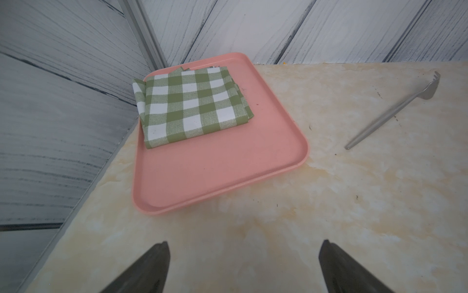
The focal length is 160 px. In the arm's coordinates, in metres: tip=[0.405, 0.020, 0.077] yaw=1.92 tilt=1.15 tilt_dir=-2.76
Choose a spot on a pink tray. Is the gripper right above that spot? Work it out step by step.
Pink tray: at (215, 172)
Going straight down, the gripper lands at: (242, 263)
Error right in the picture ≈ -0.032 m
Error up in the picture ≈ 0.088 m
Picture right, in the arm's axes = (cos(yaw), sin(yaw)) = (cos(1.92), sin(1.92)) = (-0.342, 0.940)
Picture up, in the arm's axes = (-sin(yaw), cos(yaw)) = (-0.940, -0.342)
Move = error right · picture right + error up · picture up = -0.032 · (-0.342, 0.940) + 0.088 · (-0.940, -0.342) = (-0.072, -0.060) m
Target = tip + move = (0.405, 0.020) + (-0.072, -0.060) = (0.333, -0.040) m
Distance to move = √((-0.072)² + (-0.060)²) = 0.094 m
Lined up (within 0.02 m)? 0.094 ≥ 0.02, so no
